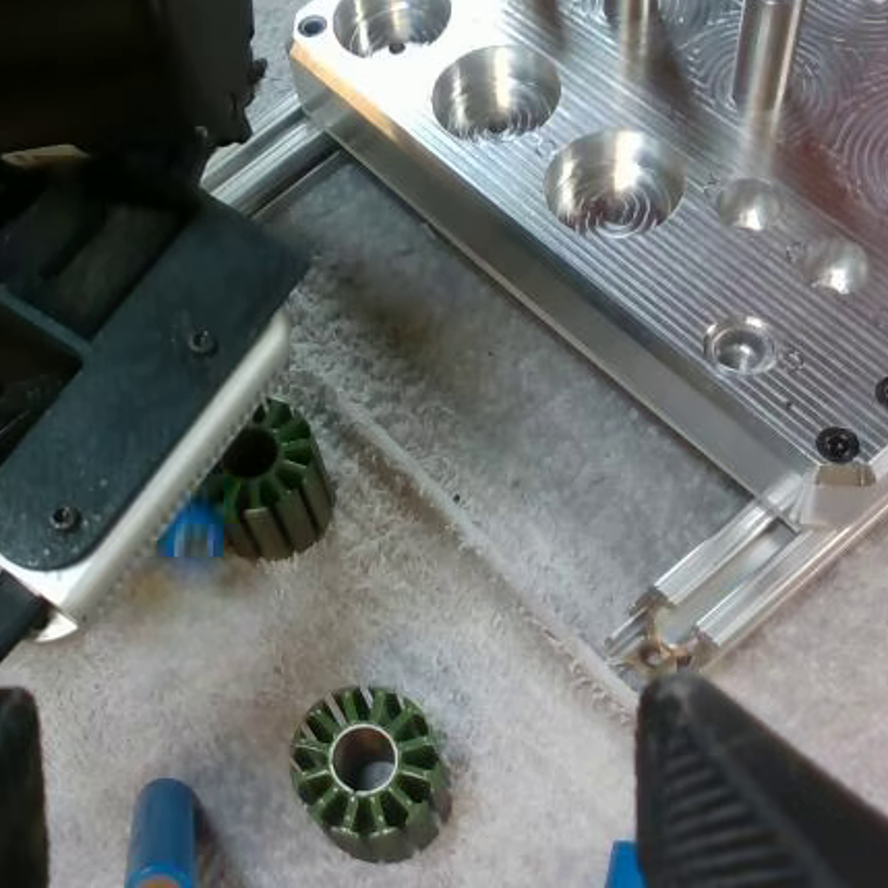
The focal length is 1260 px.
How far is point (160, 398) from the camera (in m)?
0.248
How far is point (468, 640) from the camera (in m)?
0.386
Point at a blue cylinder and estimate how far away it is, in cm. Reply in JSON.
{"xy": [162, 851], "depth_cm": 33.4}
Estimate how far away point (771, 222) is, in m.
0.367
